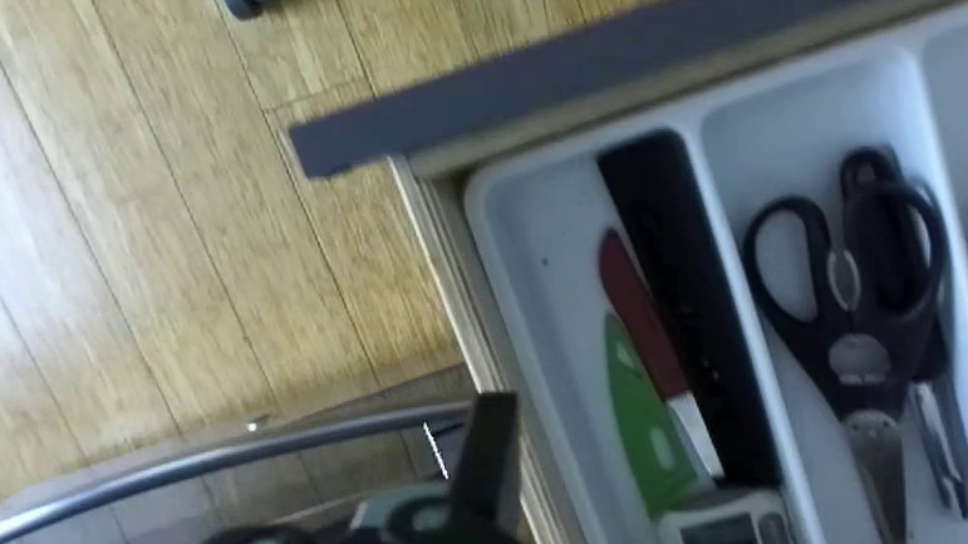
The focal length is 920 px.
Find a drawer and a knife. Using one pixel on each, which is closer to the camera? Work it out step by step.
Drawer: at (909, 45), depth ≈ 36.4 cm
Knife: at (618, 274), depth ≈ 42.4 cm
Comparison: 36.4 < 42.4
Closer to the camera: drawer
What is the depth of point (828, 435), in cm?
44.2
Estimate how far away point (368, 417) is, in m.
0.769
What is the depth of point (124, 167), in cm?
120.0
